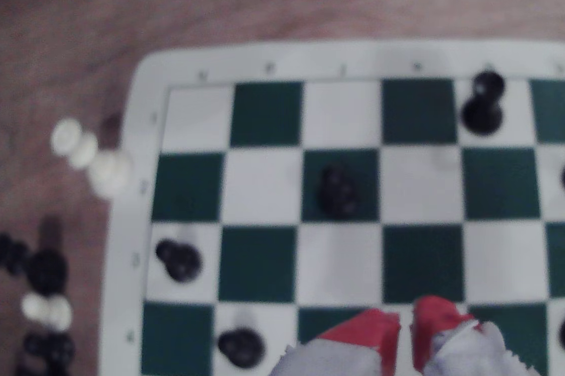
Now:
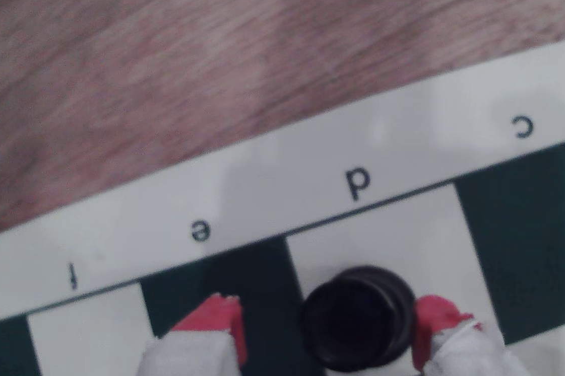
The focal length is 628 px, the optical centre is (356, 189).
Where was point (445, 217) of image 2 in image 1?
[521, 90]
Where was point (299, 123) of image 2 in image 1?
[470, 41]
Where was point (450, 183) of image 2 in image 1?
[526, 80]
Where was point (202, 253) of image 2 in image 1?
[415, 76]
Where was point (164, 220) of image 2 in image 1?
[400, 59]
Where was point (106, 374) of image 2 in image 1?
[347, 114]
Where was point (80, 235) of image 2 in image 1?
[353, 54]
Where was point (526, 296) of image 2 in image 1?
[548, 128]
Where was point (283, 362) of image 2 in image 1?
[440, 125]
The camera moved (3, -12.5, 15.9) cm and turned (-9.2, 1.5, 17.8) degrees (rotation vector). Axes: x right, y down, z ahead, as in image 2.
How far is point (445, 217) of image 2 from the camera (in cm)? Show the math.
Same point in image 1: (521, 90)
Lens distortion: too large to triangulate
Depth by eye ≈ 13.1 cm
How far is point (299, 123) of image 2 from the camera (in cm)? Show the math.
Same point in image 1: (470, 41)
Lens distortion: too large to triangulate
Depth by eye ≈ 13.9 cm
